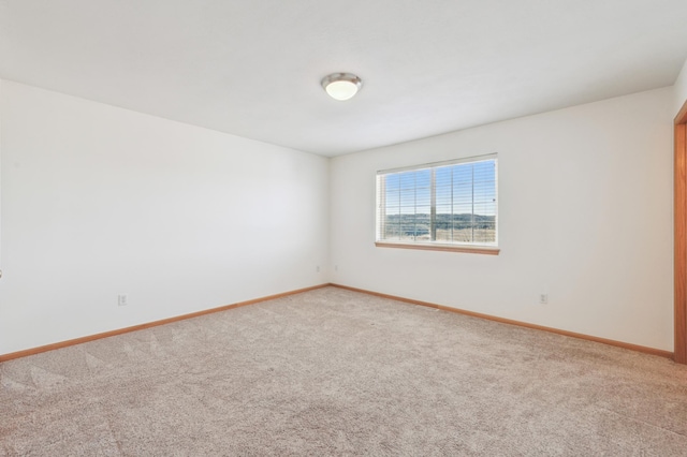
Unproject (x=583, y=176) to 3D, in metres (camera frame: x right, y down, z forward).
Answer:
(2.49, -0.54, 3.22)

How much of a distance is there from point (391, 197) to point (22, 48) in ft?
14.0

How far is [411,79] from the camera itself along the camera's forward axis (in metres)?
2.68

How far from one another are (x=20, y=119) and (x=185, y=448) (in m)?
3.22

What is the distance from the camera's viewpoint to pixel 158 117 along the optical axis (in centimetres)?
364

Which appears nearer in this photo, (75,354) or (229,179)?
(75,354)

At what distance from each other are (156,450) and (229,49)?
2538 millimetres

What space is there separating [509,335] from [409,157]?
8.95ft

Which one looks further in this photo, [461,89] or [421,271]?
[421,271]

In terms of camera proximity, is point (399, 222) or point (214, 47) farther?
point (399, 222)

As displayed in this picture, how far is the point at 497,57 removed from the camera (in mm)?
2324

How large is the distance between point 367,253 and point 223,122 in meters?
2.92

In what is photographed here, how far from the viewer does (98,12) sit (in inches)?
72.6

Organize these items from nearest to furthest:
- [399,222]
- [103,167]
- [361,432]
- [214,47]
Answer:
[361,432], [214,47], [103,167], [399,222]

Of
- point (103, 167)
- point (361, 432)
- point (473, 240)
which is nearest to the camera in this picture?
point (361, 432)

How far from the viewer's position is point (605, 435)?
1.78 metres

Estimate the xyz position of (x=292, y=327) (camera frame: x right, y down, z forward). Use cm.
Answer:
(-59, 115, 358)

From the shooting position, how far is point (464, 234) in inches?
164

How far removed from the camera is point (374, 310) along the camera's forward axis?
4.27m

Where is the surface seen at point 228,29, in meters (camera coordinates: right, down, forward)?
(-0.75, -1.29, 2.00)

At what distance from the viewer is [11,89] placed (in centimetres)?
277

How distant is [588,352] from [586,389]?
2.71 feet

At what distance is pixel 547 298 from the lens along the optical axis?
346 centimetres
